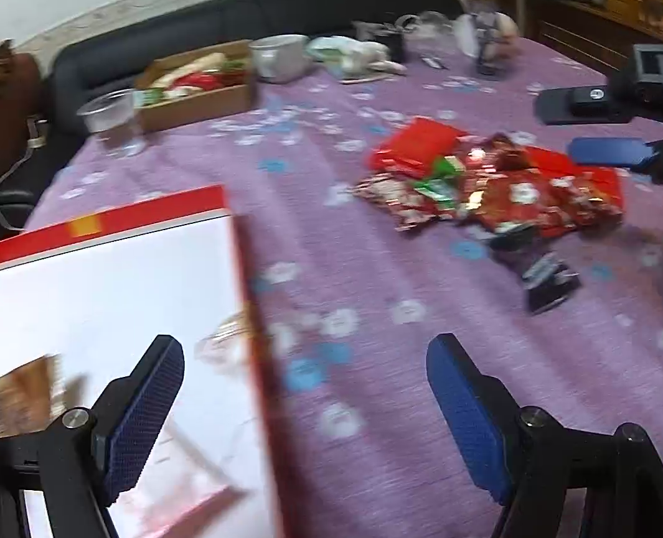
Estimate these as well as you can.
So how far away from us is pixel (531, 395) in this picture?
171 mm
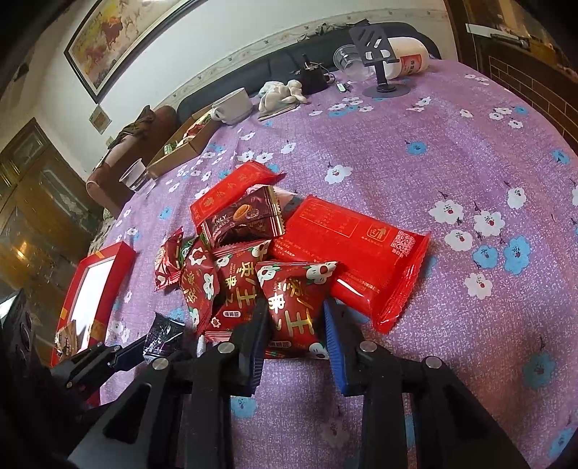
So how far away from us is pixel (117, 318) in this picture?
207 mm
